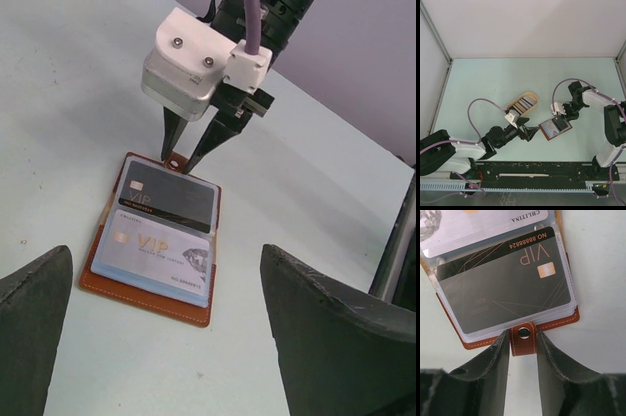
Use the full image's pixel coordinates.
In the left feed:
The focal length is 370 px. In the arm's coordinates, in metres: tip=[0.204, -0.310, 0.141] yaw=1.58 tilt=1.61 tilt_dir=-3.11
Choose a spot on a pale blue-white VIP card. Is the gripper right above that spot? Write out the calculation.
Pale blue-white VIP card: pixel (156, 251)
Spot straight below the gripper: (100, 366)
Offset right in the image ≈ 0.032 m
Offset up in the image ≈ 0.091 m
Image right, in the arm's axes = (cos(yaw), sin(yaw)) = (cos(1.58), sin(1.58)) = (-0.009, 1.000)
Image up, in the arm's axes = (-sin(yaw), cos(yaw)) = (-1.000, -0.009)
Move = offset right * image right + offset up * image up = 0.032 * (-0.009, 1.000) + 0.091 * (-1.000, -0.009) = (-0.091, 0.031) m
Target = tip + move = (0.204, -0.310) + (-0.091, 0.031) = (0.113, -0.279) m
Length of the move = sqrt((-0.091)^2 + 0.031^2) = 0.096 m
Lined up (within 0.02 m)? 0.096 >= 0.02, so no
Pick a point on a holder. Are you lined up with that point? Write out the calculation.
Holder: pixel (147, 296)
Spot straight below the gripper: (100, 366)
Offset right in the image ≈ 0.028 m
Offset up in the image ≈ 0.053 m
Image right, in the arm's axes = (cos(yaw), sin(yaw)) = (cos(1.58), sin(1.58)) = (-0.009, 1.000)
Image up, in the arm's axes = (-sin(yaw), cos(yaw)) = (-1.000, -0.009)
Move = offset right * image right + offset up * image up = 0.028 * (-0.009, 1.000) + 0.053 * (-1.000, -0.009) = (-0.053, 0.028) m
Target = tip + move = (0.204, -0.310) + (-0.053, 0.028) = (0.151, -0.282) m
Length of the move = sqrt((-0.053)^2 + 0.028^2) = 0.060 m
Lined up (within 0.02 m)? 0.060 >= 0.02, so no
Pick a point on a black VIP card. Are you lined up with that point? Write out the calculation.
Black VIP card: pixel (169, 197)
Spot straight below the gripper: (100, 366)
Offset right in the image ≈ 0.041 m
Offset up in the image ≈ 0.149 m
Image right, in the arm's axes = (cos(yaw), sin(yaw)) = (cos(1.58), sin(1.58)) = (-0.009, 1.000)
Image up, in the arm's axes = (-sin(yaw), cos(yaw)) = (-1.000, -0.009)
Move = offset right * image right + offset up * image up = 0.041 * (-0.009, 1.000) + 0.149 * (-1.000, -0.009) = (-0.149, 0.040) m
Target = tip + move = (0.204, -0.310) + (-0.149, 0.040) = (0.055, -0.270) m
Length of the move = sqrt((-0.149)^2 + 0.040^2) = 0.154 m
Lined up (within 0.02 m)? 0.154 >= 0.02, so no
